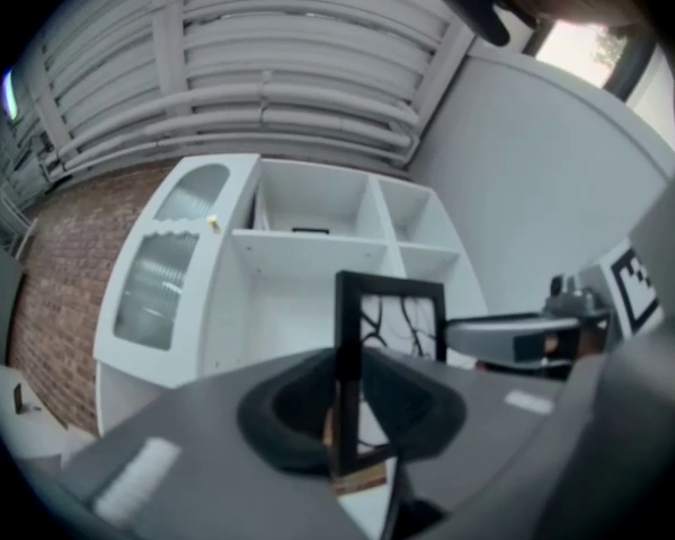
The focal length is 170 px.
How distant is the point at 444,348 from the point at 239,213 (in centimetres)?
48.8

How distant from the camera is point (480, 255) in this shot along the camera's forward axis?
0.720m

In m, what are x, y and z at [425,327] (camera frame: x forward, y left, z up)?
(0.130, -0.074, -0.049)

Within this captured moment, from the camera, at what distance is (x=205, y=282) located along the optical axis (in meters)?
0.273

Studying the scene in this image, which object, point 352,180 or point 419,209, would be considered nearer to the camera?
point 352,180

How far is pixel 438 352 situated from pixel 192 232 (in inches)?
18.84

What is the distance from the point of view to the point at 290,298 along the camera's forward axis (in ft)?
1.826

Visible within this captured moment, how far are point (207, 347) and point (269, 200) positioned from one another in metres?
0.565

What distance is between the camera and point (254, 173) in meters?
0.457

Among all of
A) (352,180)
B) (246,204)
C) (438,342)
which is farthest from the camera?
(352,180)

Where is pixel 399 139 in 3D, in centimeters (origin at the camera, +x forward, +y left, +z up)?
(93.0, -41.4, 89.0)

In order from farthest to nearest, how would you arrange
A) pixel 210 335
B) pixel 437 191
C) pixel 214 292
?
pixel 437 191 > pixel 214 292 > pixel 210 335

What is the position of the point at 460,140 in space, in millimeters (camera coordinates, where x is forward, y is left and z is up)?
(751, -768, 817)

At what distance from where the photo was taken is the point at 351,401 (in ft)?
0.346

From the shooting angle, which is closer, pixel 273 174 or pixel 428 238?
pixel 273 174

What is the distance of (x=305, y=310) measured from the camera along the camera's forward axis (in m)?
0.550

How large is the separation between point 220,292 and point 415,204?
773mm

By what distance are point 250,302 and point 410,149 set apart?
1.371 meters

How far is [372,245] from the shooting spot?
0.425 metres

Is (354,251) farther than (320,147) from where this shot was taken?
No

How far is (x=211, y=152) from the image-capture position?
93.6 centimetres

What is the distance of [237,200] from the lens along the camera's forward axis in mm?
374

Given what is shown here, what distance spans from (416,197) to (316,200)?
16.82 inches
